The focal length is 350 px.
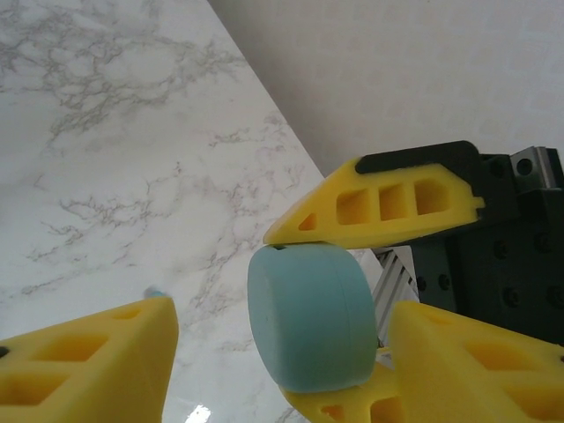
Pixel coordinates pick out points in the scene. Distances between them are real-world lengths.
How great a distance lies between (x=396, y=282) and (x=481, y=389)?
0.678m

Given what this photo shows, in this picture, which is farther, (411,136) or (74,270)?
(411,136)

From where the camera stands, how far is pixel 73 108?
14.44 inches

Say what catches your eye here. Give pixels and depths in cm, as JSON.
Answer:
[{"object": "rounded teal charging case", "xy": [308, 317], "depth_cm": 8.3}]

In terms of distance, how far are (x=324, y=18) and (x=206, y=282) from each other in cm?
48.5

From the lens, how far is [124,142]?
39.4 centimetres

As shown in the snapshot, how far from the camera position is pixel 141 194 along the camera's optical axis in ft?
1.262

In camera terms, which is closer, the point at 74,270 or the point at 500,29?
the point at 74,270

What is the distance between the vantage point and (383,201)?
109 mm

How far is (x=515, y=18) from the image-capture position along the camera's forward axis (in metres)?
0.469

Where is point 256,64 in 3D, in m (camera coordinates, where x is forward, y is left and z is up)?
(0.696, 0.047, 0.296)

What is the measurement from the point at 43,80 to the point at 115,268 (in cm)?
21.1

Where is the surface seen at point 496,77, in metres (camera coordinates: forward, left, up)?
(0.510, -0.324, 0.199)

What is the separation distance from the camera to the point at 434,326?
0.235 ft

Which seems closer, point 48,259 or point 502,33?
point 48,259

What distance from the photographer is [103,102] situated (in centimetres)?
39.4

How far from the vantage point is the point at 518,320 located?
0.112 metres

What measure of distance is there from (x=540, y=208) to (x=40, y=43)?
0.465 meters
